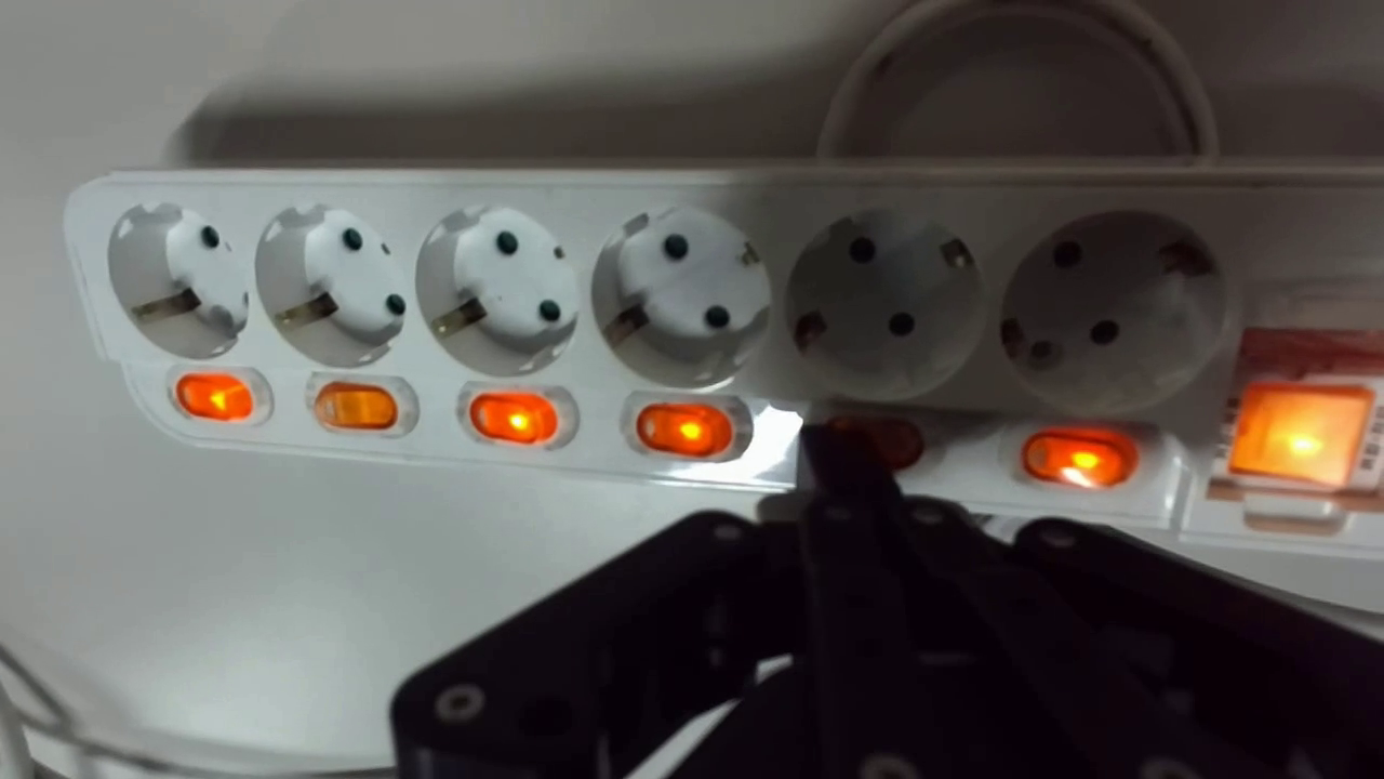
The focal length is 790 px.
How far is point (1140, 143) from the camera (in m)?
0.182
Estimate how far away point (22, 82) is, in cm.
22.6
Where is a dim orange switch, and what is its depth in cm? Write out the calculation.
Pixel: (1300, 431)
Endpoints: (1295, 479), (1307, 384)
Apparent size = √((1307 − 1295)² + (479 − 384)²) = 96 px
True size ≈ 2.0 cm
Distance = focal length × true size ÷ apparent size = 790 × 2.0 ÷ 96 = 16.5 cm
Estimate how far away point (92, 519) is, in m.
0.279
